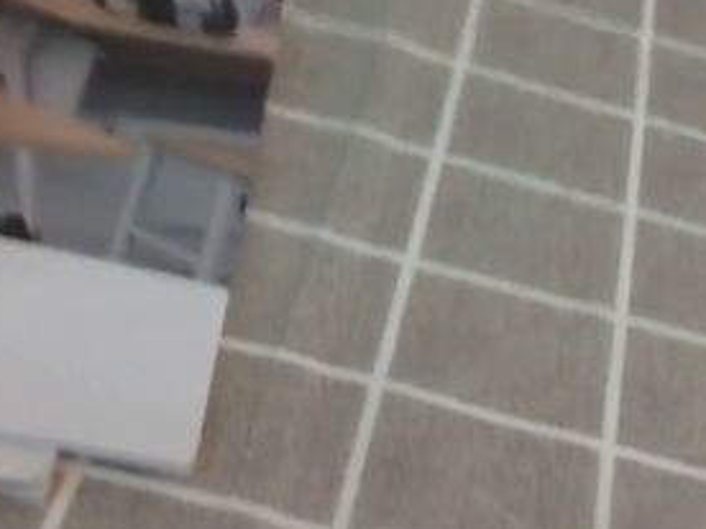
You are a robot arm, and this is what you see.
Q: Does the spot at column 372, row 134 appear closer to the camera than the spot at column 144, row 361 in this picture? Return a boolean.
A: false
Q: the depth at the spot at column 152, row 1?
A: 375 millimeters
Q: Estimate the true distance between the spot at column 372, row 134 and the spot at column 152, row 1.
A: 62 millimeters
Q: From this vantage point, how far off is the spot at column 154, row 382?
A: 294 millimeters
